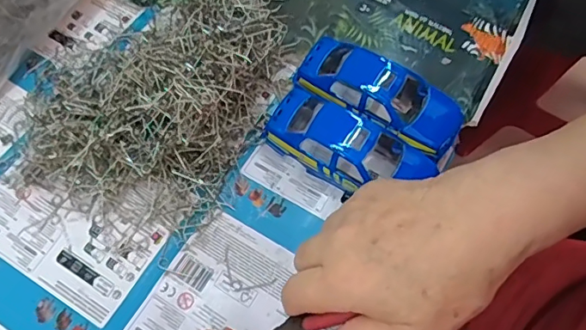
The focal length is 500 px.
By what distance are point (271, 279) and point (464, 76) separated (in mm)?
232

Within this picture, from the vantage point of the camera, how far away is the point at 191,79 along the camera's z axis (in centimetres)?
34.5

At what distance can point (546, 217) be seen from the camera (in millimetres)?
226

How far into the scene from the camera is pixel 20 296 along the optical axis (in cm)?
33.7

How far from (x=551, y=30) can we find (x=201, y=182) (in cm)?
58.2

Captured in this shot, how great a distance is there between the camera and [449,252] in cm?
23.0

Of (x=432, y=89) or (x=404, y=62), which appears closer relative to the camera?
(x=432, y=89)

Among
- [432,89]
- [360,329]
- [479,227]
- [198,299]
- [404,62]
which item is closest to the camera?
[479,227]

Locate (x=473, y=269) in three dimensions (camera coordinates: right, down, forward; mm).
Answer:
(82, 47, 228)

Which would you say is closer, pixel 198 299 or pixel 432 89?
pixel 198 299

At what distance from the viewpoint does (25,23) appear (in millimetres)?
388

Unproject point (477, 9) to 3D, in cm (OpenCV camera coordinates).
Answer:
(16.4, -13.8, 44.7)

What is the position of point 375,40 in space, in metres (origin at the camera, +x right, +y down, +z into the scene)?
(0.071, -0.106, 0.430)

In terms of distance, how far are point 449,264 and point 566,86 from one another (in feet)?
4.097

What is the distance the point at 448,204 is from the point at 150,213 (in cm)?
21.4

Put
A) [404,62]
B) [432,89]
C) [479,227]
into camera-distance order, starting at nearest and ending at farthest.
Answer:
[479,227]
[432,89]
[404,62]

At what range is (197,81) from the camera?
346mm

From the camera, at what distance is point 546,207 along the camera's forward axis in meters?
0.227

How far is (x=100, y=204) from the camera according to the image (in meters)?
0.360

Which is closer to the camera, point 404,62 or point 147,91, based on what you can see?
point 147,91

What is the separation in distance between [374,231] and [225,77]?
17.3 cm

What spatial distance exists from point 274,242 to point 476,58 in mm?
236

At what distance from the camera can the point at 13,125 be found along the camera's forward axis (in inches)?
15.37
